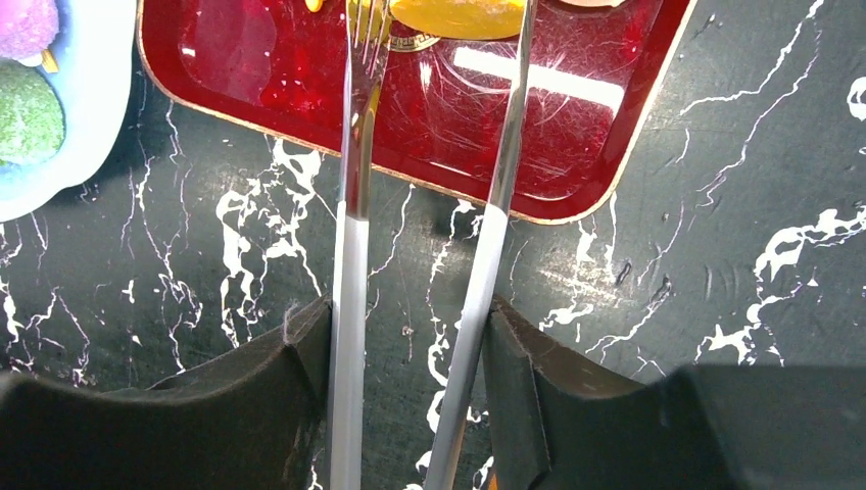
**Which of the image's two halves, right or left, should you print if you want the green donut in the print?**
Left

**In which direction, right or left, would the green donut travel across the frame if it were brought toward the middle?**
Right

